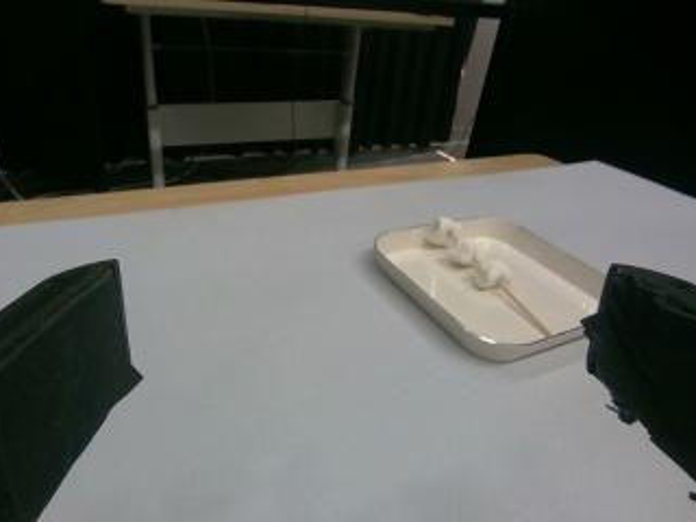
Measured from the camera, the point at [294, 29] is 178 cm away.
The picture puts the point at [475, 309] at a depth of 34 cm.
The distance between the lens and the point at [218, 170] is 195 cm.
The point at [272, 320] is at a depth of 30 cm.
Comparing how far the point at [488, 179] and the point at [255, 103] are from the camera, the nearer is the point at [488, 179].
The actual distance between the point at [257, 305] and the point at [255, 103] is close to 159 cm.
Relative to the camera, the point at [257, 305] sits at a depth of 31 cm.
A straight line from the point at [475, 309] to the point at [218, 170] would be 178 cm long.
